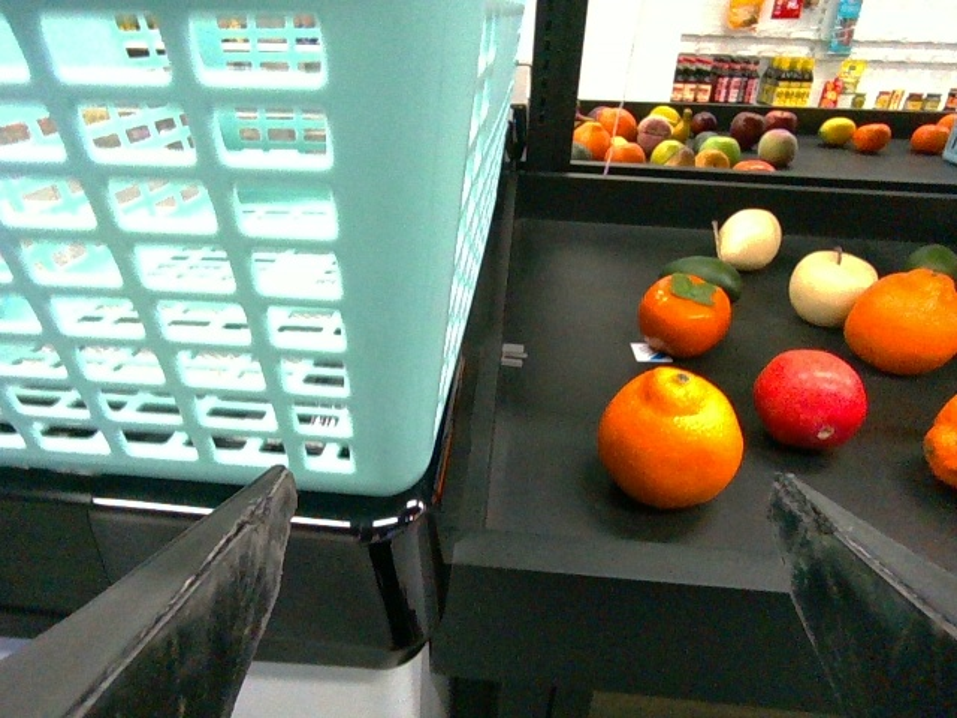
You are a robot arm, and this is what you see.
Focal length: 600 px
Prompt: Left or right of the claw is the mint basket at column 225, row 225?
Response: left

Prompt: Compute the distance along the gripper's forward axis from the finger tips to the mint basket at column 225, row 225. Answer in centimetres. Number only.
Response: 6.3

